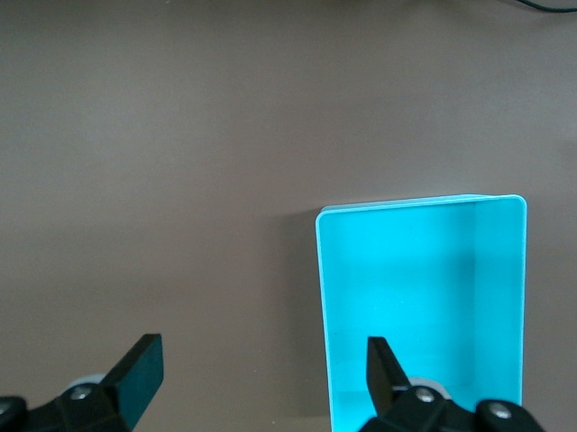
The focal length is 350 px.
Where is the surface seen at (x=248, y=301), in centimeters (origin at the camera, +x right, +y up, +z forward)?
(-6.4, -12.7, 52.8)

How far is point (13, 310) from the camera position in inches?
21.44

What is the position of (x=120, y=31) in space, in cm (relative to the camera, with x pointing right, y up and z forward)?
(-23.1, 25.2, 46.8)

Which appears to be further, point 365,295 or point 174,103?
point 365,295

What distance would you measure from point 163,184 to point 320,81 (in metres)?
0.263

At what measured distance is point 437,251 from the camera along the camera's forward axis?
503 millimetres

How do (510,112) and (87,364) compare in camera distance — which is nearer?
(510,112)

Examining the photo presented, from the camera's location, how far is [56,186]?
50.8 cm

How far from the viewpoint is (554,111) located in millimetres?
465

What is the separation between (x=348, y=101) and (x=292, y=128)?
0.275 feet

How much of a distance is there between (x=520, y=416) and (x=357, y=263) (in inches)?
16.51

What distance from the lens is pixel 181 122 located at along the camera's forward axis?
48.6 cm

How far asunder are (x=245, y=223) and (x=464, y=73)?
1.188 feet

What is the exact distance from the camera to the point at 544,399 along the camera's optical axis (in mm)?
536

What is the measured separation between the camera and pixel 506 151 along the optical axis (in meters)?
0.476

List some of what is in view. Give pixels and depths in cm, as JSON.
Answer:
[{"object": "bin", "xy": [424, 287], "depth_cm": 51.3}]

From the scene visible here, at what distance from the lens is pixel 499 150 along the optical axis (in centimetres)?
47.6

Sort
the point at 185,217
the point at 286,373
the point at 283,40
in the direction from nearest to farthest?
the point at 283,40 < the point at 185,217 < the point at 286,373
